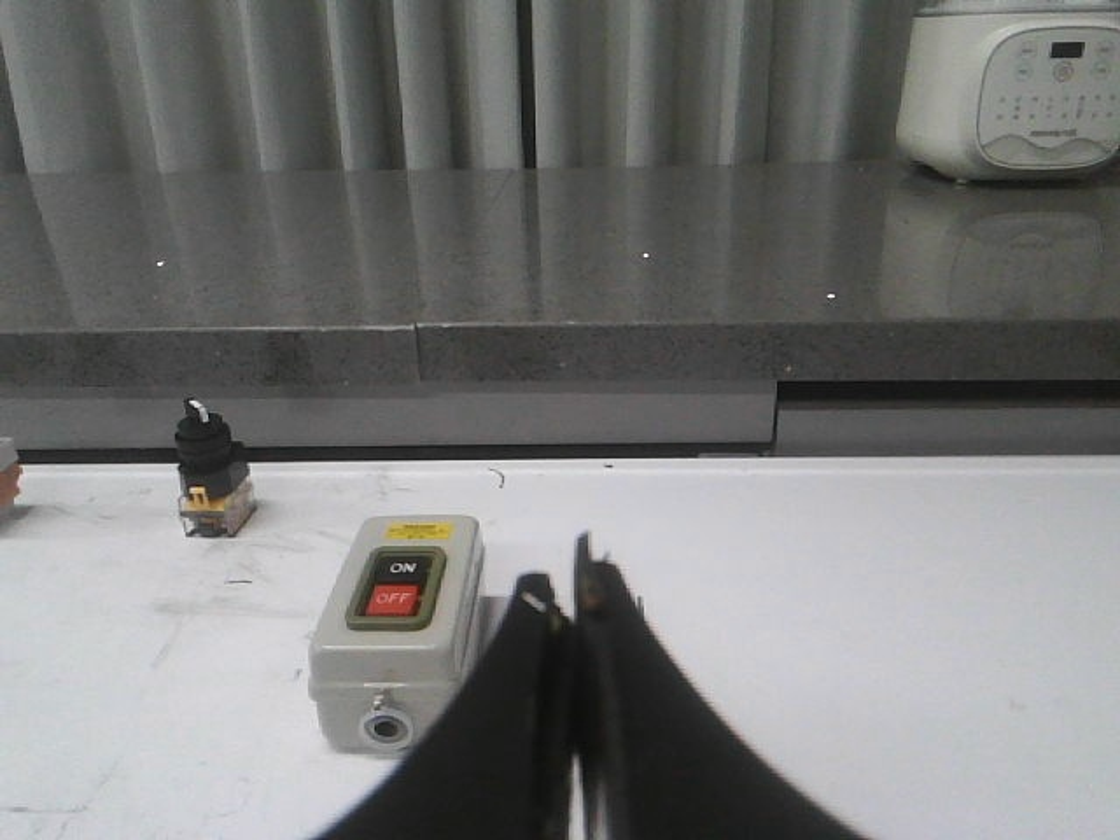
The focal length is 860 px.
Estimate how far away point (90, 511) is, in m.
0.515
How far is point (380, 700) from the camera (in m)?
0.325
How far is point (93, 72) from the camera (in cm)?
111.3
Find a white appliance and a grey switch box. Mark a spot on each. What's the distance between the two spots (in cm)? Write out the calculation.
White appliance: at (1012, 83), depth ~ 81.2 cm
Grey switch box: at (394, 643), depth ~ 32.1 cm
Gap in the image plane ~ 62.1 cm
Depth gap = 81.2 - 32.1 = 49.1 cm
Straight-line distance = sqrt(gap in the image plane**2 + depth gap**2) = sqrt(62.1**2 + 49.1**2) = 79.2 cm
